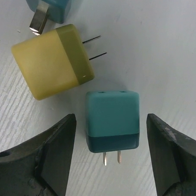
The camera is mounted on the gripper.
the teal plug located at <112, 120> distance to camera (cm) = 13.8
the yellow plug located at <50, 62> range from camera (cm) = 12.1
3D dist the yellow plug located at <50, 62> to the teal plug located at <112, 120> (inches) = 2.3
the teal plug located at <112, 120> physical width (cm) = 4.1
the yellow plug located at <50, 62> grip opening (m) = 0.044
